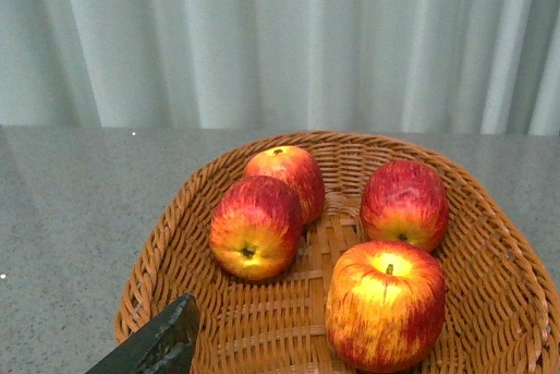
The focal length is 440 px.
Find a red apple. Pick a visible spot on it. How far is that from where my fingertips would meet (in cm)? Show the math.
Where the fingertips would meet: pixel (372, 301), depth ~ 10.2 cm
Red apple: pixel (403, 197), depth ~ 31.8 cm
Forward = object depth - fingertip depth = 31.8 - 10.2 = 21.6 cm
Right of the fingertips ~ 4.2 cm
Down from the fingertips ~ -3.0 cm
Total distance = sqrt(forward**2 + right**2 + down**2) = sqrt(21.6**2 + 4.2**2 + (-3.0)**2) = 22.2 cm
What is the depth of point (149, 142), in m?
0.599
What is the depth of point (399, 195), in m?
0.319
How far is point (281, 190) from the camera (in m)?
0.318
